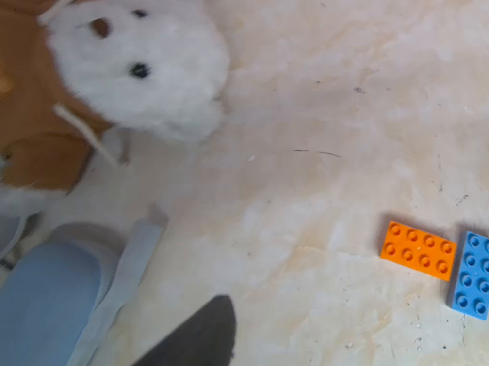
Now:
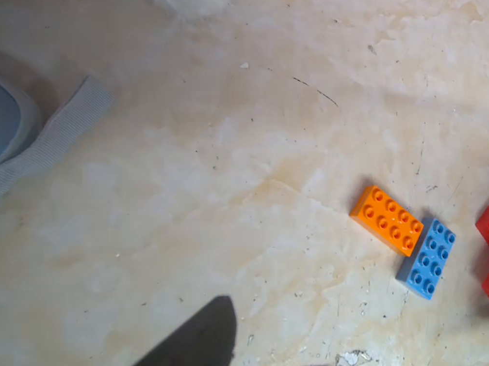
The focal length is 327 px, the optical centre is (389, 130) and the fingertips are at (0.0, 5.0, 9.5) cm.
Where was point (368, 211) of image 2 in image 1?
[389, 248]
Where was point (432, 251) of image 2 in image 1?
[474, 268]
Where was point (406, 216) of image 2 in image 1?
[432, 241]
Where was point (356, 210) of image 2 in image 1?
[381, 250]
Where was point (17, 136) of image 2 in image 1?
[103, 282]
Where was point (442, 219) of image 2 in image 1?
[481, 228]
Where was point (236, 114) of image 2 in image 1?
[254, 203]
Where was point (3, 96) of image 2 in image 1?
[86, 257]
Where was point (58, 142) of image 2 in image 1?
[132, 275]
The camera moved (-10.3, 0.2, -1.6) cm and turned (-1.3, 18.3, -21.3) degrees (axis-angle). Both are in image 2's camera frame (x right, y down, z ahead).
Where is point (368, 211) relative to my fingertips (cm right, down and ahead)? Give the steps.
Match in image 1: (389, 248)
Lens distortion: small
With the camera's turn undone = (389, 248) rotated by (1.3, -18.3, 21.3) degrees = (238, 219)
Disparity in x = 238 − 368 = -130 px
Pixels from centre = 238 − 389 = -151 px
Depth = (focal length × move right − pixels from centre × move ahead) / disparity = (327 × (-10.3) − (-151) × (-1.6)) / (-130) = (-3368.1 − 241.6) / (-130) = -3609.7 / (-130) = 27.8 cm
Right of the camera ≈ -1.8 cm
Down from the camera ≈ 6.5 cm
From the fingertips = (right, down, depth) − fingertips = (-1.8, 6.5, 27.8) − (0.0, 5.0, 9.5) = (-1.8, 1.5, 18.3) cm
Would the fingertips close on that exact spot? no
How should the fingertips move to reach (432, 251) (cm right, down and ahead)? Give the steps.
Match in image 1: (474, 268)
Lens distortion: small
With the camera's turn undone = (474, 268) rotated by (1.3, -18.3, 21.3) degrees = (316, 261)
Disparity in x = 316 − 432 = -116 px
Pixels from centre = 316 − 389 = -73 px
Depth = (focal length × move right − pixels from centre × move ahead) / disparity = (327 × (-10.3) − (-73) × (-1.6)) / (-116) = (-3368.1 − 116.8) / (-116) = -3484.9 / (-116) = 30.0 cm
Right of the camera ≈ 4.0 cm
Down from the camera ≈ 10.5 cm
From the fingertips = (right, down, depth) − fingertips = (4.0, 10.5, 30.0) − (0.0, 5.0, 9.5) = (4.0, 5.5, 20.5) cm
Would the fingertips close on that exact spot? no
